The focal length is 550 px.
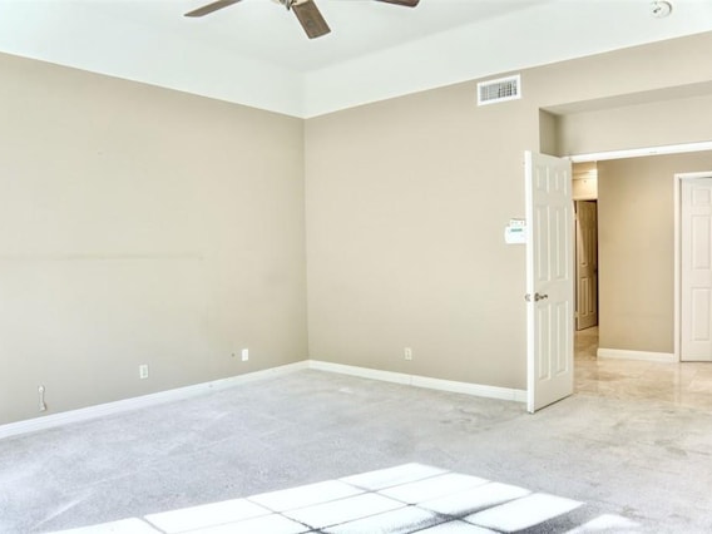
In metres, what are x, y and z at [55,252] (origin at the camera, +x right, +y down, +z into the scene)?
(-2.29, -0.11, 4.20)

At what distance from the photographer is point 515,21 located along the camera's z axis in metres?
4.61

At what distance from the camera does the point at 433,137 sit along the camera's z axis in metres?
5.24

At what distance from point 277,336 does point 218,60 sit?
9.26 feet

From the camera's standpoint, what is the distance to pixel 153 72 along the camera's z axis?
4777 millimetres

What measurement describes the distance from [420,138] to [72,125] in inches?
119

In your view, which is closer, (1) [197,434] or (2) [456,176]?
(1) [197,434]

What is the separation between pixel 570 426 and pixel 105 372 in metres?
3.62

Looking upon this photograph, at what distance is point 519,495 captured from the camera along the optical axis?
288 centimetres

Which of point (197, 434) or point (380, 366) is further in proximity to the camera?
point (380, 366)

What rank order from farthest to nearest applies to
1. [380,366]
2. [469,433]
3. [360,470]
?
[380,366]
[469,433]
[360,470]

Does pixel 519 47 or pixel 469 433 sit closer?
pixel 469 433

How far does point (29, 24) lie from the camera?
4011 millimetres

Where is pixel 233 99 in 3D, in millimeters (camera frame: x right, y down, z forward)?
(-1204, -1646, 5437)

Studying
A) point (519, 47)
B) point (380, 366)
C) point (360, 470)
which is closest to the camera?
point (360, 470)

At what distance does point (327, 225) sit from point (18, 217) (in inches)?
118

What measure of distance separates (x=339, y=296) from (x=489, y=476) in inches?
124

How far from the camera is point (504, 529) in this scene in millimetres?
2539

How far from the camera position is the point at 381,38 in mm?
5101

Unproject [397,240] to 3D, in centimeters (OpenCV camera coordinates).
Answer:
(42, -27, 554)

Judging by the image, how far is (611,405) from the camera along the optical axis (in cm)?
454

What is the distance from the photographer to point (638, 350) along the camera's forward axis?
6.50m

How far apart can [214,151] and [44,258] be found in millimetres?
1840
